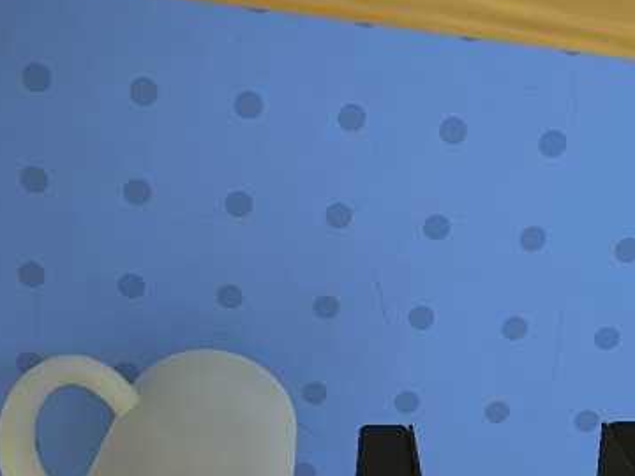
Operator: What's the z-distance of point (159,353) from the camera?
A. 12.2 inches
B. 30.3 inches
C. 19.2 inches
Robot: A.
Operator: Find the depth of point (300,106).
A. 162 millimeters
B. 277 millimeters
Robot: B.
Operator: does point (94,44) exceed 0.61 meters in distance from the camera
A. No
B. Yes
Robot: A.
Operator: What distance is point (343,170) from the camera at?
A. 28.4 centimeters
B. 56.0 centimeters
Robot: A.
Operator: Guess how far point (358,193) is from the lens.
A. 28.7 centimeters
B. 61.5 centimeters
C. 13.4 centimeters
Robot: A.
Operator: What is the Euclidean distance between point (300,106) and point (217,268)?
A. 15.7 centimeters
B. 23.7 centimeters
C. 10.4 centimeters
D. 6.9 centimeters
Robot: D.
